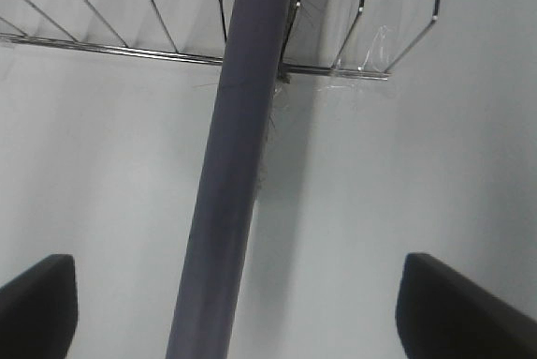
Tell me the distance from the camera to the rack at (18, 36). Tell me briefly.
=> Around 13.7 inches.
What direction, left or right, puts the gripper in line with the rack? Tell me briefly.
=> For the rack, it's left.
